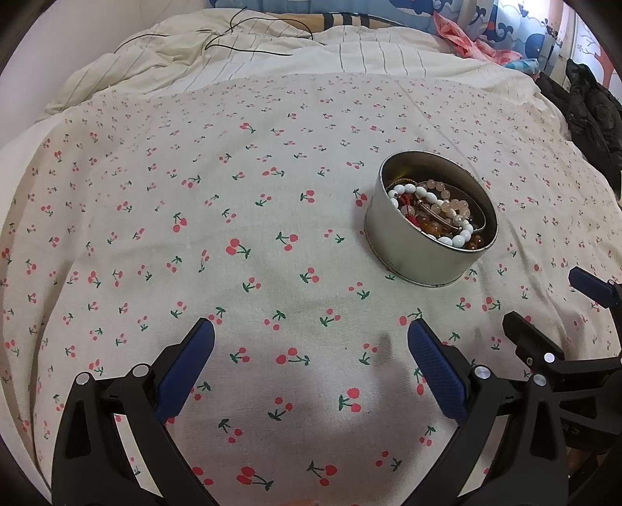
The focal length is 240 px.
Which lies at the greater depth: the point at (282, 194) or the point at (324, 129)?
point at (324, 129)
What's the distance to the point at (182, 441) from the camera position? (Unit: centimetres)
8.8
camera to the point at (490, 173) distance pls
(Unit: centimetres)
21.0
